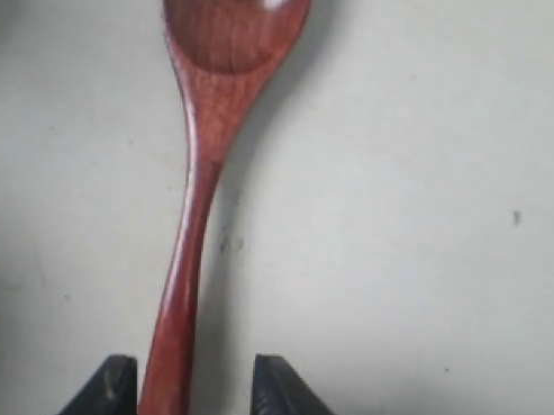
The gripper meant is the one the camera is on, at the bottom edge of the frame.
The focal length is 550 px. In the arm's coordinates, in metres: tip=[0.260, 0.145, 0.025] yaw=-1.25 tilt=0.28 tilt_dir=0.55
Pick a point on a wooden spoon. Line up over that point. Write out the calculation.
Wooden spoon: at (227, 44)
Going straight down, the gripper lands at: (203, 348)
Offset right in the picture ≈ 0.005 m
Offset up in the picture ≈ 0.082 m
Picture right, in the arm's axes = (cos(yaw), sin(yaw)) = (cos(-1.25), sin(-1.25)) = (0.315, -0.949)
Picture up, in the arm's axes = (-sin(yaw), cos(yaw)) = (0.949, 0.315)
Move = offset right × picture right + offset up × picture up = 0.005 × (0.315, -0.949) + 0.082 × (0.949, 0.315) = (0.079, 0.021) m
Target = tip + move = (0.260, 0.145) + (0.079, 0.021) = (0.339, 0.166) m
Distance to move = √(0.079² + 0.021²) = 0.082 m
Lined up before the move (within 0.02 m)? 0.082 ≥ 0.02, so no
